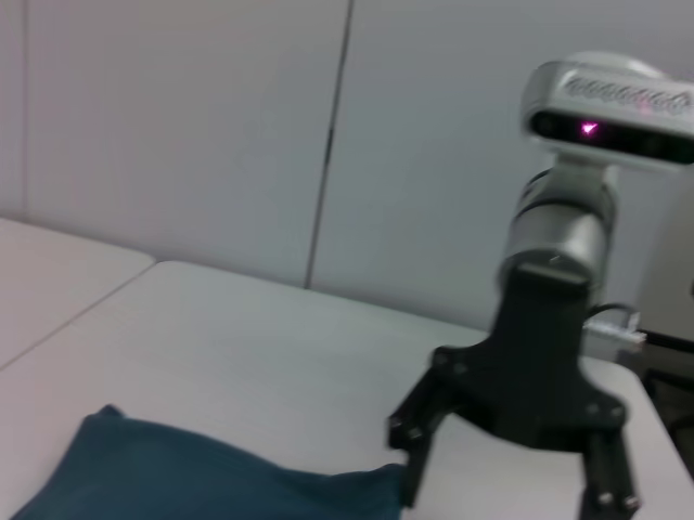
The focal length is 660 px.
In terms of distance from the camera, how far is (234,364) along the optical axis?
63.4cm

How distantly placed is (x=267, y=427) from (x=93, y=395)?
0.476 feet

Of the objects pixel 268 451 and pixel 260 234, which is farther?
pixel 260 234

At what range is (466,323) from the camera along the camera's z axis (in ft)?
2.738

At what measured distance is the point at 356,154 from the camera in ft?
2.598

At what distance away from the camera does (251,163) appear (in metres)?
0.819

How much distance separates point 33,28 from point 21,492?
1.966 feet

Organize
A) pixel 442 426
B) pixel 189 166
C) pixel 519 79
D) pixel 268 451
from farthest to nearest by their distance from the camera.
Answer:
pixel 189 166 → pixel 519 79 → pixel 442 426 → pixel 268 451

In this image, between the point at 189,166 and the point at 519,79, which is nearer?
the point at 519,79

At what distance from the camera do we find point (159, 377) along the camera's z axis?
1.939ft

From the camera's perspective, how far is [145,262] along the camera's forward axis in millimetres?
840

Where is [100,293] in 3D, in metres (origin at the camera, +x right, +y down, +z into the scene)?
(-0.265, 0.032, 0.735)

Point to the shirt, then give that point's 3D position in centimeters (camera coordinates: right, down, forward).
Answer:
[206, 481], at (-9.3, 15.1, 46.3)

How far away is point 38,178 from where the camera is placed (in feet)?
2.877

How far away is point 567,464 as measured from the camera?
57.2 cm

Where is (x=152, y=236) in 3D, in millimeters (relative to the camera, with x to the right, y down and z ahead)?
(-248, -37, 876)

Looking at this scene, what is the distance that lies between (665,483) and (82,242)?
714 millimetres

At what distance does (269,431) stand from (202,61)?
46.4cm
